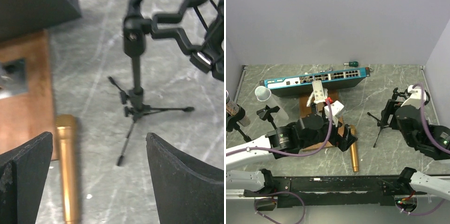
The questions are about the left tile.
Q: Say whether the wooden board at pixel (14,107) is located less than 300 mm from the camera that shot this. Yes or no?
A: No
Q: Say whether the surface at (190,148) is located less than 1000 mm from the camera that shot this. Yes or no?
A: Yes
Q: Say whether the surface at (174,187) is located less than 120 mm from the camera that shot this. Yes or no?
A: Yes
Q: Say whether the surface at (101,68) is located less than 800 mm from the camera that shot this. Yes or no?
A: Yes
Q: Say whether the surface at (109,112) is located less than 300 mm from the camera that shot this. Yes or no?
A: No
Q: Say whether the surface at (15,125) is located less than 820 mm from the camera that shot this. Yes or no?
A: Yes
